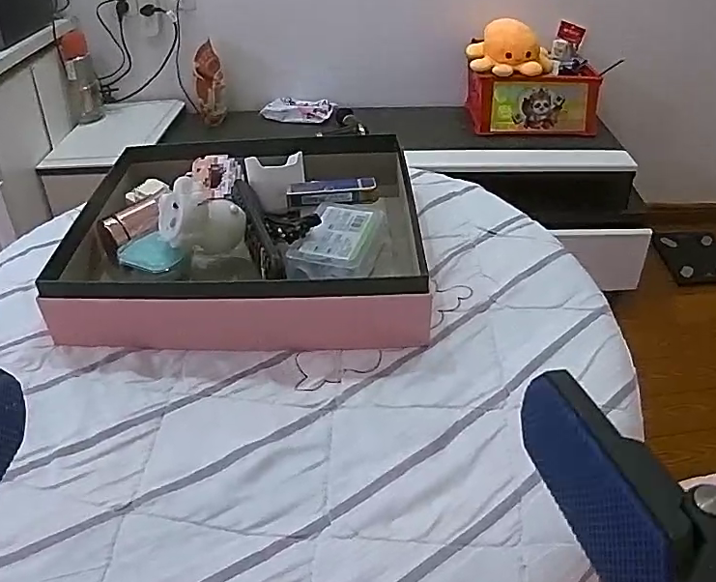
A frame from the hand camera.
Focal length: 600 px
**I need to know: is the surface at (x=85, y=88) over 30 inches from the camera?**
yes

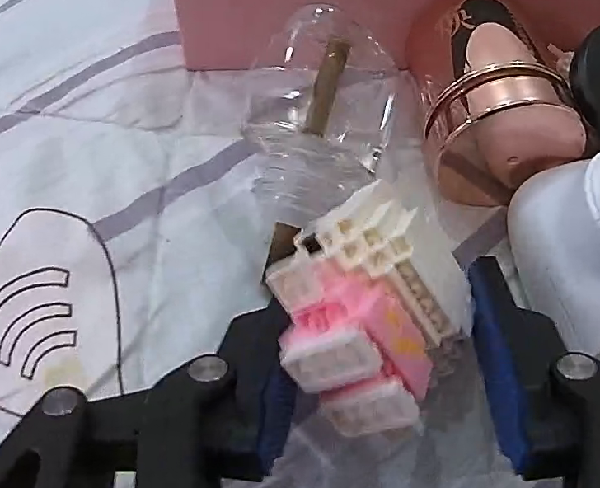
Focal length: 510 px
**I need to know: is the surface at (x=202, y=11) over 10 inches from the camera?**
no

